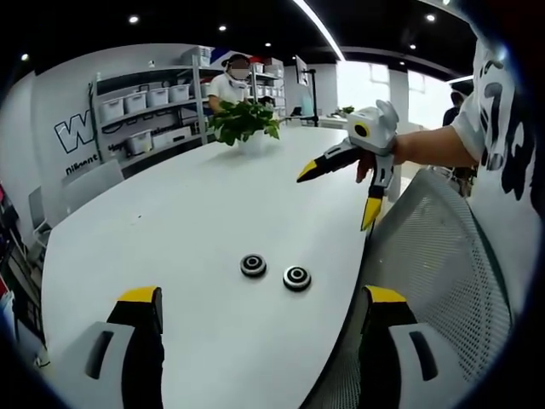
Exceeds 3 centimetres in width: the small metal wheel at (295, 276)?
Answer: Yes
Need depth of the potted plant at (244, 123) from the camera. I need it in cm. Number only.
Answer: 80
